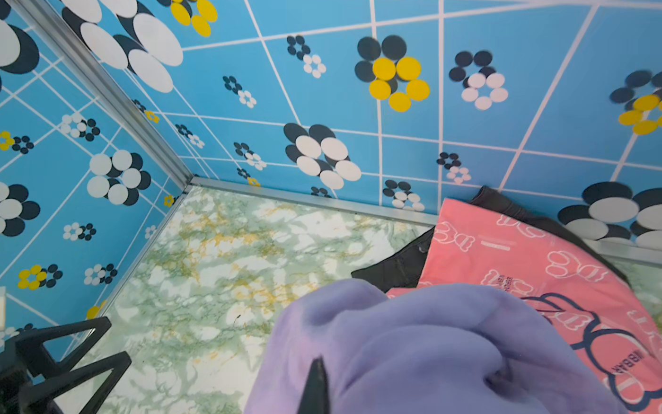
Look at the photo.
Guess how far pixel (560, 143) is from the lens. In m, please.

0.432 metres

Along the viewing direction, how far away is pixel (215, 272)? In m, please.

0.677 metres

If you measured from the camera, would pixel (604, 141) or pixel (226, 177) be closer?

pixel (604, 141)

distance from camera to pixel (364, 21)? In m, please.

0.395 metres

